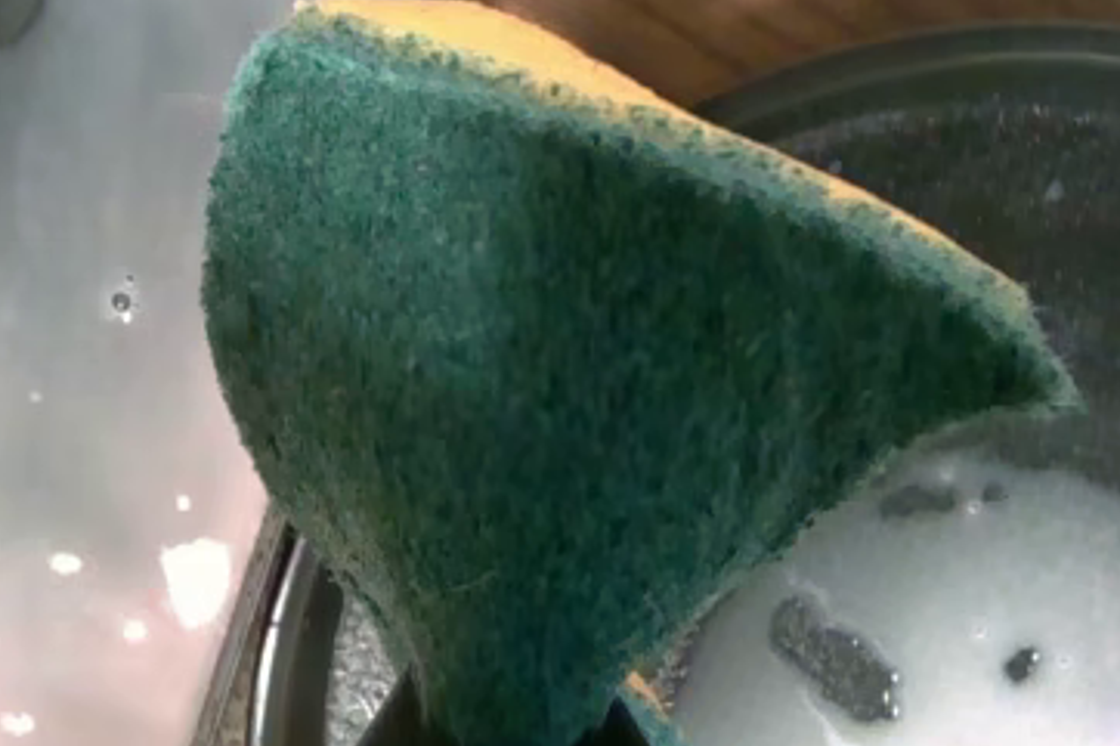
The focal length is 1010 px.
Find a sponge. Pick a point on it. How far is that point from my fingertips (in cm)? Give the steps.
Where the fingertips would meet: pixel (490, 708), depth ~ 9.5 cm
Sponge: pixel (589, 335), depth ~ 6.9 cm
Ahead = object depth - fingertip depth = 6.9 - 9.5 = -2.6 cm
Right of the fingertips ~ 0.7 cm
Down from the fingertips ~ -3.5 cm
Total distance = sqrt(ahead**2 + right**2 + down**2) = sqrt((-2.6)**2 + 0.7**2 + (-3.5)**2) = 4.4 cm
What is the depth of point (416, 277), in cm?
7.2
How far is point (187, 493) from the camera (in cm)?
24.4
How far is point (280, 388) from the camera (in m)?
0.079
